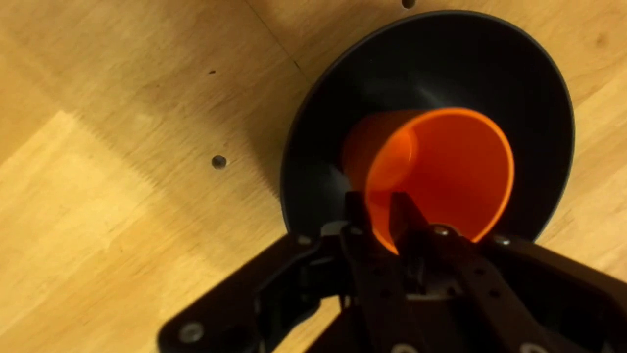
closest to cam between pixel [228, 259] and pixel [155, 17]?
Pixel [155, 17], I think.
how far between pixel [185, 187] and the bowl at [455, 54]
Roughly 7.4 inches.
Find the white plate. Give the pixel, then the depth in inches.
I don't see a white plate.
